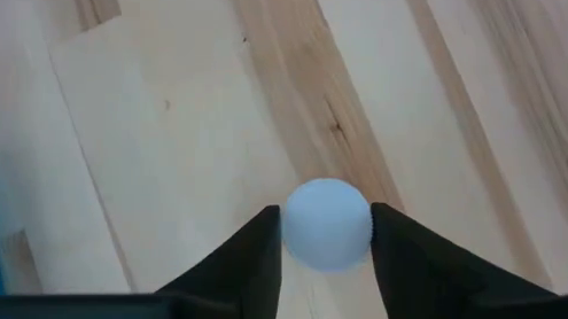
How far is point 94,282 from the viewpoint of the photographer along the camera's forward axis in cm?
18.1

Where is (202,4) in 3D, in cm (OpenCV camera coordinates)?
(-3.9, -7.5, 17.9)

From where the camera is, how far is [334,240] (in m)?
0.101

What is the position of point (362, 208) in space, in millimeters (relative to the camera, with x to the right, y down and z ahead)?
(21, 13, 102)

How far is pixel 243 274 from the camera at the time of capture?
2.58 inches

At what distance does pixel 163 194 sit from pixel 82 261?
53 mm

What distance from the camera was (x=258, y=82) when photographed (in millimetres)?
173

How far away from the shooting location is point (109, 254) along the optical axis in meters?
0.181

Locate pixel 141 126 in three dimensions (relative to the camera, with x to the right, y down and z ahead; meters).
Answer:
(-0.069, -0.016, 0.181)

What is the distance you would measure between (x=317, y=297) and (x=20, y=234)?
0.497 feet

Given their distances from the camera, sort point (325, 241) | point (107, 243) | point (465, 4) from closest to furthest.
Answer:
point (325, 241)
point (465, 4)
point (107, 243)

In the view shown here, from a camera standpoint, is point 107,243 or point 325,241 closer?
point 325,241

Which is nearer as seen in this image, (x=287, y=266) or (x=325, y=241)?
(x=325, y=241)

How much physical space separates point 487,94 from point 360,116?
0.055 metres

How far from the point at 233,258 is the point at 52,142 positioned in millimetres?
160

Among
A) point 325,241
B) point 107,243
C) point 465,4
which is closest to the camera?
point 325,241

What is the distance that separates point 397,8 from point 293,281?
5.17 inches

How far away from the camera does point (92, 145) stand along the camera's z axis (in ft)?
0.604

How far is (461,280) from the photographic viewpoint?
0.061 meters

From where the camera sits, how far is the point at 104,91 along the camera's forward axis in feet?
0.605

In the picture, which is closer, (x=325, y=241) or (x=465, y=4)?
(x=325, y=241)

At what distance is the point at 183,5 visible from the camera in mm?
180

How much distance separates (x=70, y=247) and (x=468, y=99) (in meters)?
0.199
